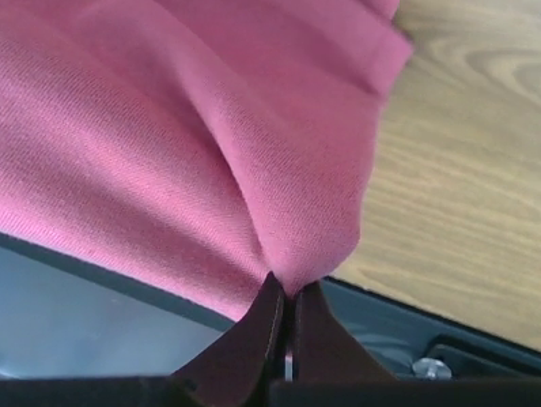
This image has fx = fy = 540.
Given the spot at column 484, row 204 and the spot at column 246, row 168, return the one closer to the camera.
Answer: I'd say the spot at column 246, row 168.
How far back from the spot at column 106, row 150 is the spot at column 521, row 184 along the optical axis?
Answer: My estimate is 12.0 centimeters.
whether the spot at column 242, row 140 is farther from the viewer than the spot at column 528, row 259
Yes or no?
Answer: No
